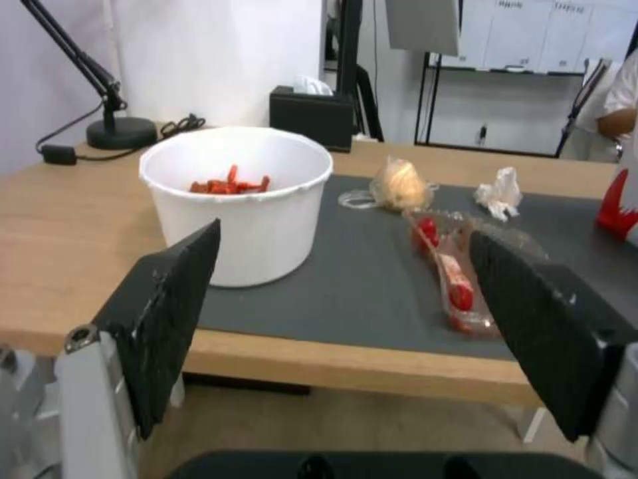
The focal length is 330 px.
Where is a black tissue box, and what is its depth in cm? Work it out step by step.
Location: (319, 117)
Edges: (270, 112), (352, 125)
Span in pixels = √((352 − 270)² + (125 − 112)²) = 83 px
True span ≈ 19.3 cm
Distance from the camera = focal length × true span ÷ span in pixels = 330 × 19.3 ÷ 83 = 76.7 cm
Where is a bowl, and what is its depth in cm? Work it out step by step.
Location: (269, 227)
Edges: (155, 207), (319, 207)
Span in pixels = 319 − 155 = 164 px
True span ≈ 17.7 cm
Distance from the camera = focal length × true span ÷ span in pixels = 330 × 17.7 ÷ 164 = 35.6 cm
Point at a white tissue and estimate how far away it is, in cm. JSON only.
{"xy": [502, 197], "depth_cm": 55.5}
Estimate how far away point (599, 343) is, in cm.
6.9
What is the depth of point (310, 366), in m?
0.305
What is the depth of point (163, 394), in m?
0.089
